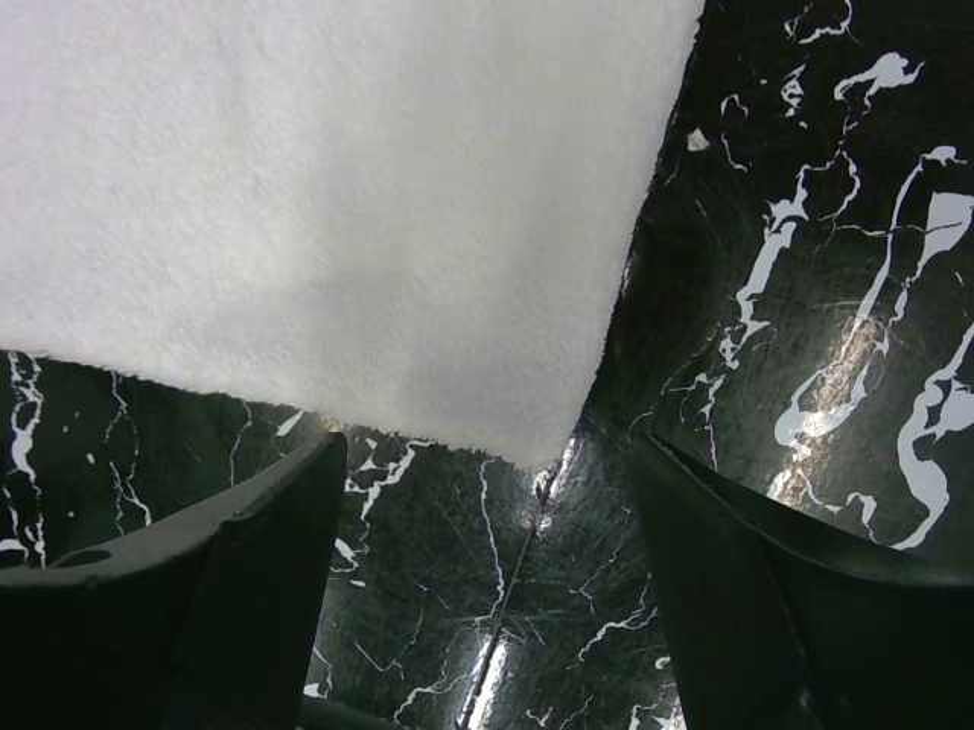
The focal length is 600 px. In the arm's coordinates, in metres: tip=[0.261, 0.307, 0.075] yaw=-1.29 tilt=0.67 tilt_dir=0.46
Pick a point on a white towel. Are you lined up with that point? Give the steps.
White towel: pixel (356, 212)
Spot straight below the gripper: (504, 409)
Gap right in the image ≈ -0.043 m
Gap up in the image ≈ 0.060 m
Image right, in the arm's axes = (cos(yaw), sin(yaw)) = (cos(-1.29), sin(-1.29)) = (0.277, -0.961)
Image up, in the arm's axes = (-sin(yaw), cos(yaw)) = (0.961, 0.277)
Move = gap right × image right + gap up × image up = -0.043 × (0.277, -0.961) + 0.060 × (0.961, 0.277) = (0.046, 0.058) m
Goal = tip + move = (0.261, 0.307) + (0.046, 0.058) = (0.307, 0.365) m
Length of the move = √(0.046² + 0.058²) = 0.074 m
Lined up (within 0.02 m)? 0.074 ≥ 0.02, so no
